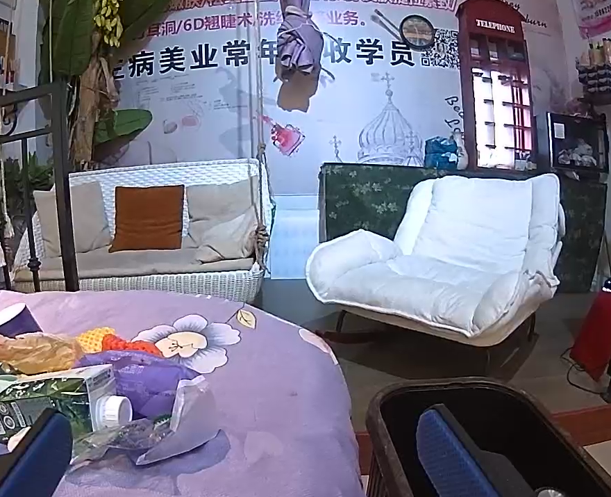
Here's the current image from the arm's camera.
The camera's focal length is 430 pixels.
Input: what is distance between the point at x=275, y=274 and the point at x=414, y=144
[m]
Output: 1.25
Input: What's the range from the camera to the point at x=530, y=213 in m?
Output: 1.67
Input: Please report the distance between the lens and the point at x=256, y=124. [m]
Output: 2.67
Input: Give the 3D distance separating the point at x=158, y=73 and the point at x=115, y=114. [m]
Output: 0.41
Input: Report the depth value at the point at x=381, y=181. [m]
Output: 2.32
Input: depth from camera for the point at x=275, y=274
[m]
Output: 2.73
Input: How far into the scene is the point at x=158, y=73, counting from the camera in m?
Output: 2.59
